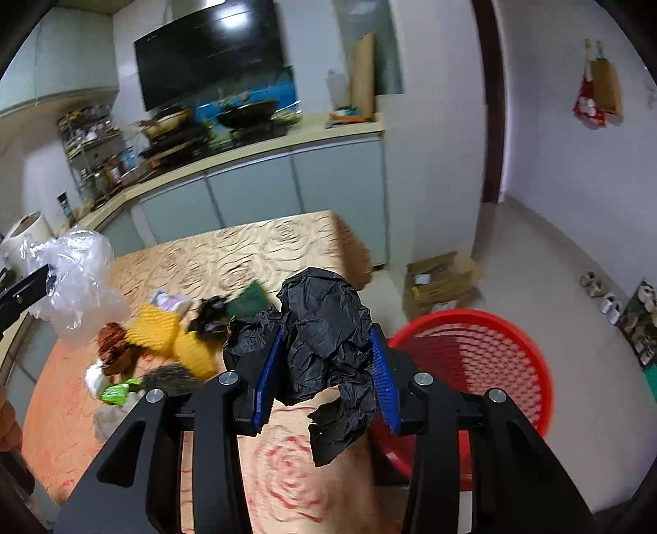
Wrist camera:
Q1. I want the one farther from the camera, pixel [120, 252] or pixel [182, 228].
A1. Pixel [182, 228].

Q2. 70 in — is pixel [536, 295] closer than that to the camera? Return a boolean.
A2. true

Q3. need distance pixel [265, 178] to pixel [182, 228]
A3. Roughly 17.9 in in a straight line.

